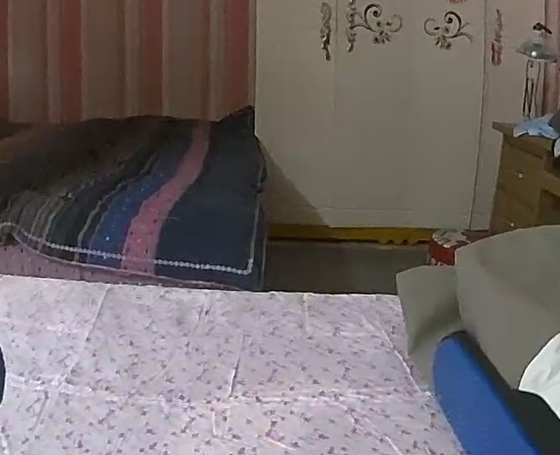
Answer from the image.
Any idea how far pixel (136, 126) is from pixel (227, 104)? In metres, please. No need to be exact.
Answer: 0.63
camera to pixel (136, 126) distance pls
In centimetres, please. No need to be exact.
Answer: 276
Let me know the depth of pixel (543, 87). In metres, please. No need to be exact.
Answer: 2.44
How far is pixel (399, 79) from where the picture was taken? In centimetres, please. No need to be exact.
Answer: 255
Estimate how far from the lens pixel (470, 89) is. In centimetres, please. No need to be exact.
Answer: 257
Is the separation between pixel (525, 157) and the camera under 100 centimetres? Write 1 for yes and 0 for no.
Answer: 0
